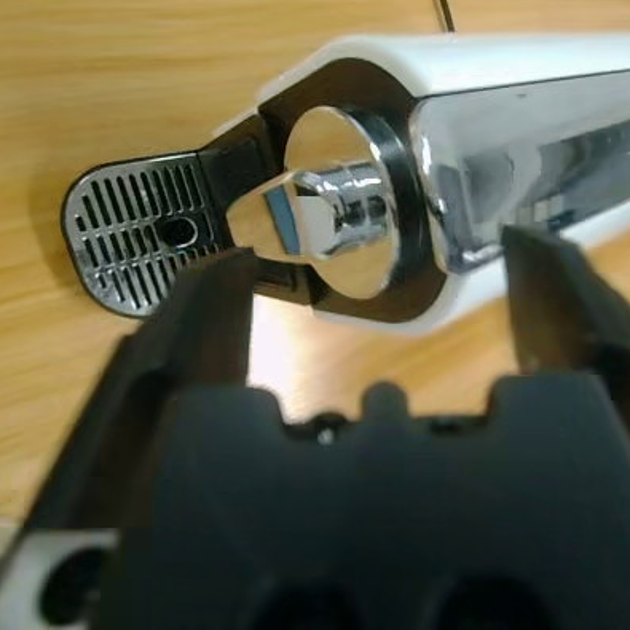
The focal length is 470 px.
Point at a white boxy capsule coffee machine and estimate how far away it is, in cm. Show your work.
Pixel: (375, 171)
Edges: (389, 37), (391, 329)
Span in pixels = sqrt((391 - 389)^2 + (329 - 37)^2) = 292 px
True span: about 10.2 cm
Distance from the camera = focal length * true span / span in pixels = 470 * 10.2 / 292 = 16.4 cm
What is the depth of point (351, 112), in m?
0.153
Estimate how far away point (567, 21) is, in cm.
54.5
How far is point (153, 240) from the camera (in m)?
0.261
